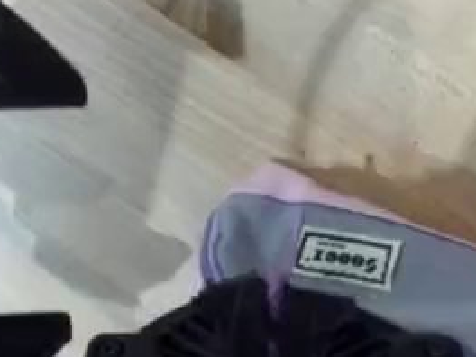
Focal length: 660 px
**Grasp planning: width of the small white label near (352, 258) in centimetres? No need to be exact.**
I'd estimate 2 centimeters.

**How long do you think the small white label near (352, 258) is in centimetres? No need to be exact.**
Roughly 4 centimeters.

